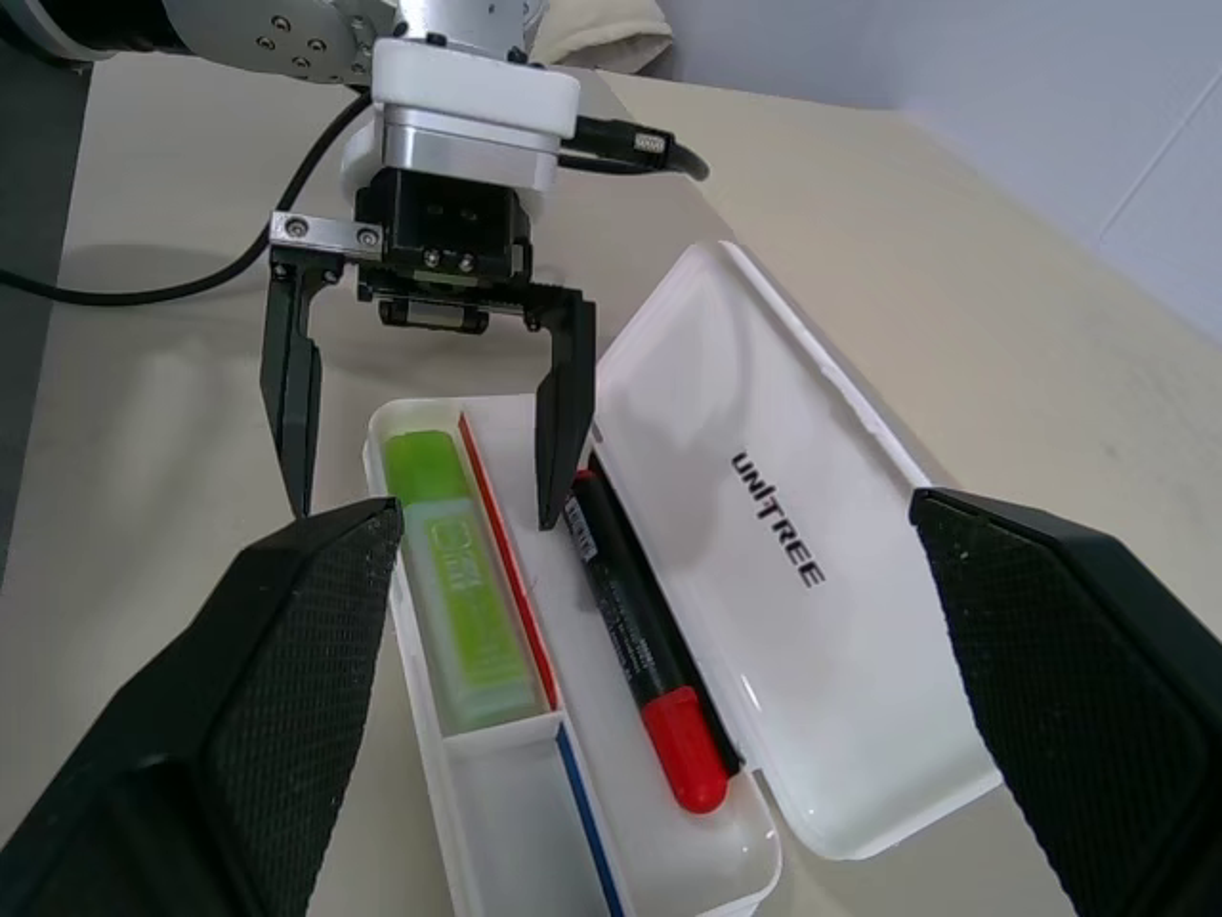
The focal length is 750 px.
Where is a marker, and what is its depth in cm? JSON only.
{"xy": [669, 702], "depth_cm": 22.9}
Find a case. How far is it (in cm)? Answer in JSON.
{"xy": [760, 478], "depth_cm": 24.0}
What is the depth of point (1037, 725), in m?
0.07
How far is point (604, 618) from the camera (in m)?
0.26
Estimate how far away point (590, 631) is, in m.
0.26
